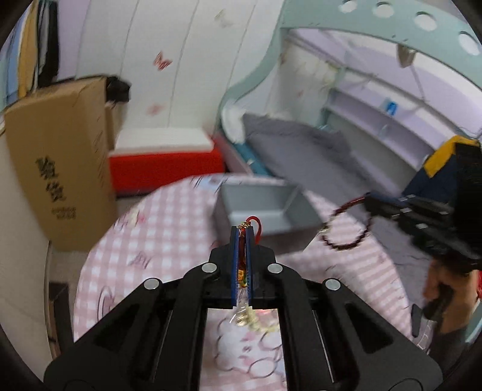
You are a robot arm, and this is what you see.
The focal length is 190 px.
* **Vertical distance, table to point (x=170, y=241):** 0.0 inches.
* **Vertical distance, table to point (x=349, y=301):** 6.6 inches.
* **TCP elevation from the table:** 4.6 inches.
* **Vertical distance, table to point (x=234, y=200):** 1.3 inches.
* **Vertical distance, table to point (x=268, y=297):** 5.9 inches.
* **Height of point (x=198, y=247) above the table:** 0.0 inches.
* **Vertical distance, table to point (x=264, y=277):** 5.8 inches.
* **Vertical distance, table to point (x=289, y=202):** 1.1 inches.
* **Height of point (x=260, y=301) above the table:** 5.8 inches.
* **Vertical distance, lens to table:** 8.7 inches.
